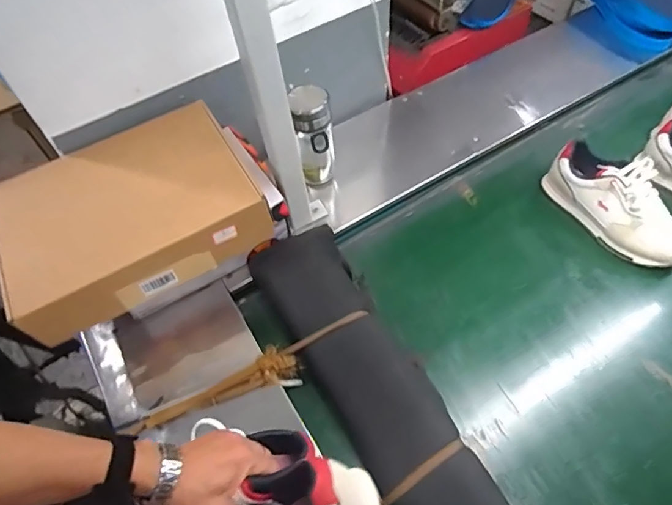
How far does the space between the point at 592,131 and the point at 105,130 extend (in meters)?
0.966

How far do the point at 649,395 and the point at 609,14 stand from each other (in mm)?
951

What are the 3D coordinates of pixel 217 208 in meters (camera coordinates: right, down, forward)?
(-0.165, -0.061, 0.663)

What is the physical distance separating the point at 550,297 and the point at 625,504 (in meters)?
0.310

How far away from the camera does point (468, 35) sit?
1.136m

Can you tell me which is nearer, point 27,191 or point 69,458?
point 69,458

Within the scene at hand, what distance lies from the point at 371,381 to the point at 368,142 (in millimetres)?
545

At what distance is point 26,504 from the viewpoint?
0.410 m

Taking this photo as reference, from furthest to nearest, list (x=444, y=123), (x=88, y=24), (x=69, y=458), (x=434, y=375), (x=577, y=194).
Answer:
(x=444, y=123), (x=577, y=194), (x=434, y=375), (x=88, y=24), (x=69, y=458)

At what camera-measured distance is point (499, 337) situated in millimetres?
794

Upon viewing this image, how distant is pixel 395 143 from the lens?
43.78 inches

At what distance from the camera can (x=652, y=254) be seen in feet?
2.655

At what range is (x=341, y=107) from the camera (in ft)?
3.264

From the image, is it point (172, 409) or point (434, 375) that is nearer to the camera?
point (172, 409)

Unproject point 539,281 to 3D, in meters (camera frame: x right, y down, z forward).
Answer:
(0.346, 0.049, 0.815)

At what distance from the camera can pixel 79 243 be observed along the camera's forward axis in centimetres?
65.3

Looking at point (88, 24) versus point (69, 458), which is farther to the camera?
point (88, 24)

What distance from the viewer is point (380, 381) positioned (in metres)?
0.781

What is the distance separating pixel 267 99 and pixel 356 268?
13.49 inches

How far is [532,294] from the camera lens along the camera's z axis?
2.652 feet

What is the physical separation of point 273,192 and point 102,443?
42.8 centimetres

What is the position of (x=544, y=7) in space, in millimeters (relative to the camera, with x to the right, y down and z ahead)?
(984, -1154, 2255)

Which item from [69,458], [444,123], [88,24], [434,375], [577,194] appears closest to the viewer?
[69,458]
